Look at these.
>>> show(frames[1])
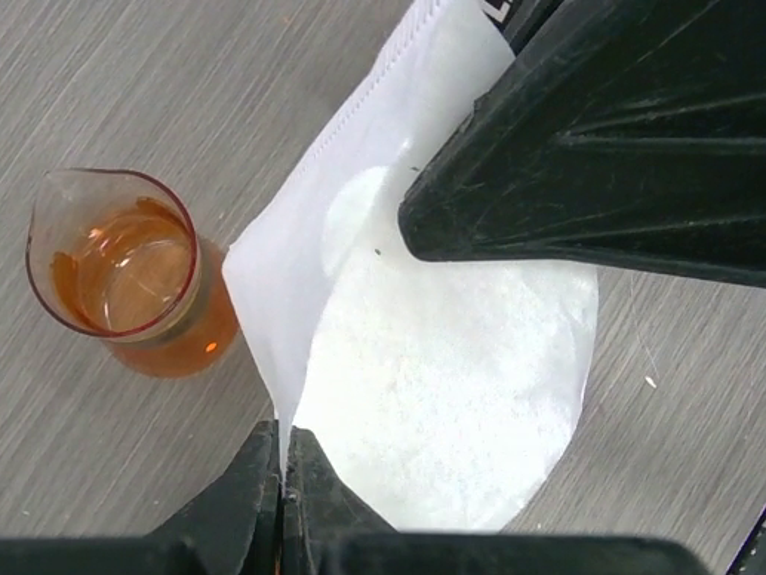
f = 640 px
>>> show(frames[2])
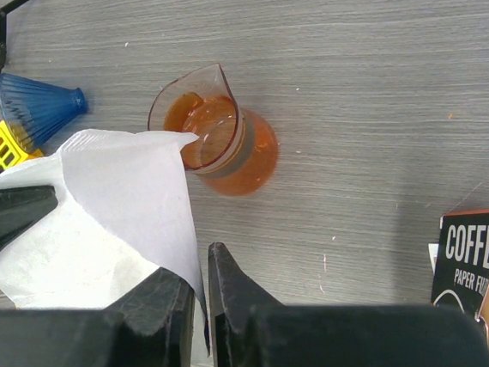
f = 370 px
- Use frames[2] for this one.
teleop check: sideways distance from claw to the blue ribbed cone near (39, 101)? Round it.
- Maybe 19 centimetres to the left.
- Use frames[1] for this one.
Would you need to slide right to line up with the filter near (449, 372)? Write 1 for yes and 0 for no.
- 1
